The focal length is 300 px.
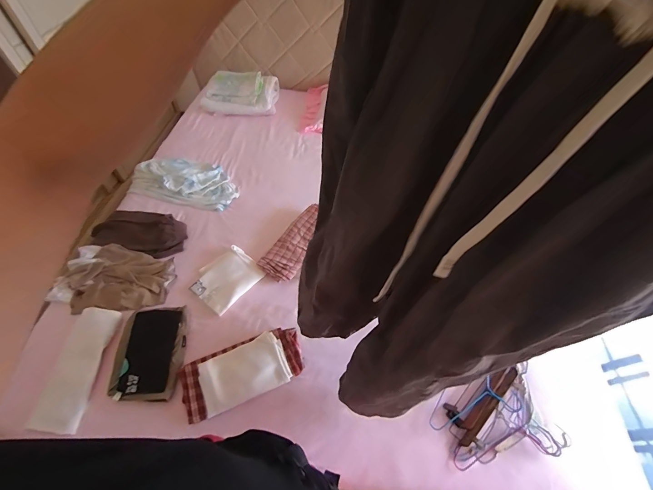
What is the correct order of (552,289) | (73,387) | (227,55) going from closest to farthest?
(552,289) → (73,387) → (227,55)

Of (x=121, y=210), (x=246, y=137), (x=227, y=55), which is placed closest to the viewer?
(x=121, y=210)

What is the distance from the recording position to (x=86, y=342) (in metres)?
0.90

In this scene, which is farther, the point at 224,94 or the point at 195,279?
the point at 224,94

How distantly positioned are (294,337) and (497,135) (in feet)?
2.82

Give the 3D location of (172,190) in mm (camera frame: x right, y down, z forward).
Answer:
(-674, -241, 1301)

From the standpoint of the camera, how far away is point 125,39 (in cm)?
18.0

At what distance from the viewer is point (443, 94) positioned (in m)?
0.25

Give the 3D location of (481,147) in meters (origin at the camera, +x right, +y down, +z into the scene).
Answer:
(0.135, -0.085, 0.258)

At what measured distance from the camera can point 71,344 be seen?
35.32 inches

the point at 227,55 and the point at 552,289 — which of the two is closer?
the point at 552,289

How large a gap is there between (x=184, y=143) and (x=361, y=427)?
1485mm

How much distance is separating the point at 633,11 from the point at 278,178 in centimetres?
134.9

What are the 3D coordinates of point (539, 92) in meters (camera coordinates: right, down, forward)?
(0.149, -0.107, 0.207)

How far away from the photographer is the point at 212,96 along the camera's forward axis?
1621 mm

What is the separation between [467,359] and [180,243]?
111.4 centimetres

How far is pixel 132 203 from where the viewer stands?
1.28 meters

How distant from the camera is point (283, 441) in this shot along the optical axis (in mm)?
444

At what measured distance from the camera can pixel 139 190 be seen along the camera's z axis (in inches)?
51.56

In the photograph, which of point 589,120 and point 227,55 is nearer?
point 589,120

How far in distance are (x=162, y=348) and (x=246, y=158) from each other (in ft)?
3.08

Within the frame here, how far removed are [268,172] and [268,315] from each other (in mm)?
721

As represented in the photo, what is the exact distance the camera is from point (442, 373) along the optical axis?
38.7 centimetres
